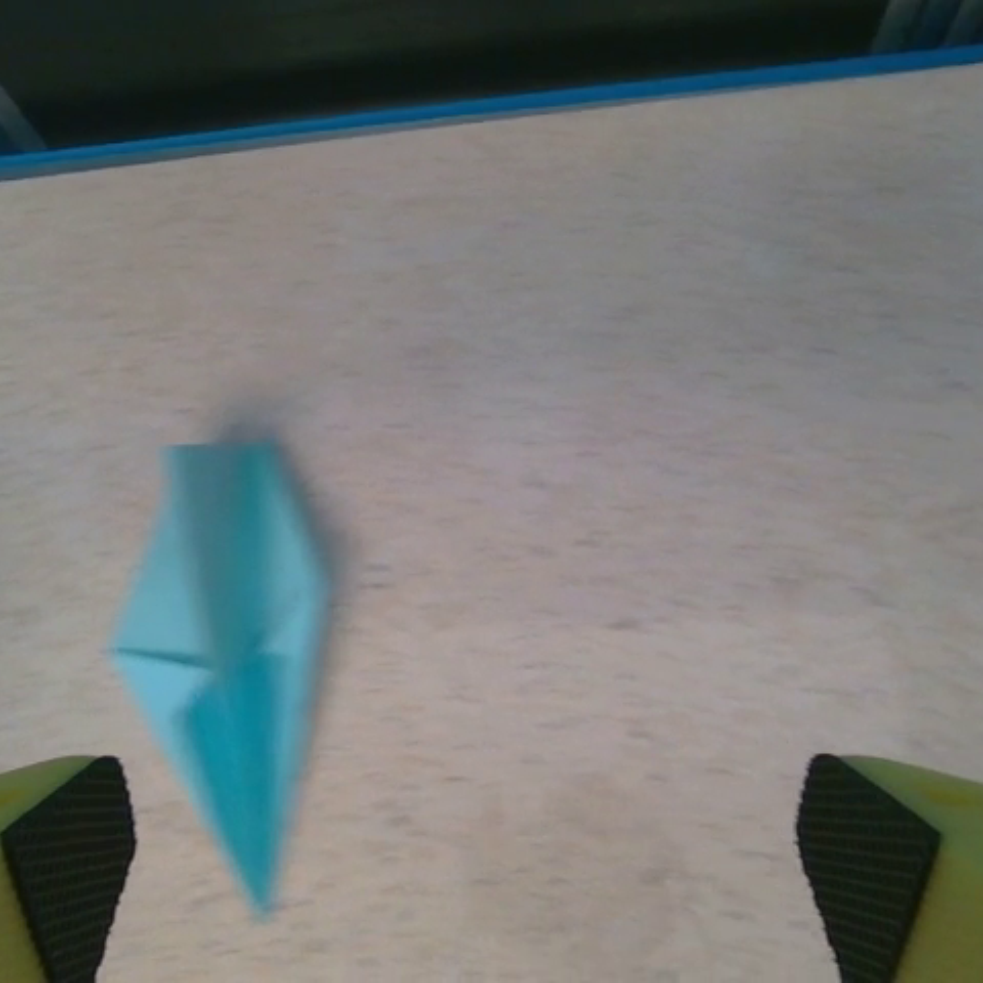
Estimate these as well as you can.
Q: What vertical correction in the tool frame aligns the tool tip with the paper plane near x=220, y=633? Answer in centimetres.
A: 12.7 cm down.
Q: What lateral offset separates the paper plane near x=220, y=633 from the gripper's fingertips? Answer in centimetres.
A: 10.0 cm to the left.
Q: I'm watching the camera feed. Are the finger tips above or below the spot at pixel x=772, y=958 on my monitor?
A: Above.
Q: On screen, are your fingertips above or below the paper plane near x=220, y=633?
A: Below.
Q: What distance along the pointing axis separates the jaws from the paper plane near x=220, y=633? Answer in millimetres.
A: 208 mm.
